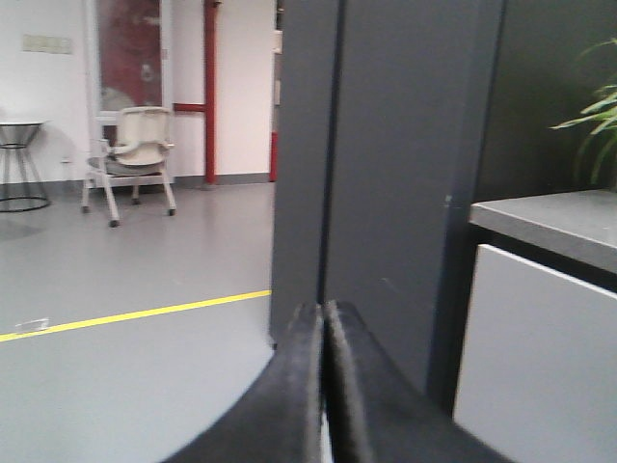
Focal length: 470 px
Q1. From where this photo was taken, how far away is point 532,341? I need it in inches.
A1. About 32.7 in

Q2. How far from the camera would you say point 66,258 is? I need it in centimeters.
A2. About 284.9 cm

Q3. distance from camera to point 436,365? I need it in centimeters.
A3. About 108.0 cm

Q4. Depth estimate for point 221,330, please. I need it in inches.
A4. About 82.0 in

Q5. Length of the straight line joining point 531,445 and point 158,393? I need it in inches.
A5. About 48.0 in

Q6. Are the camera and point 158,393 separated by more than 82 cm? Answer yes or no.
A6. Yes

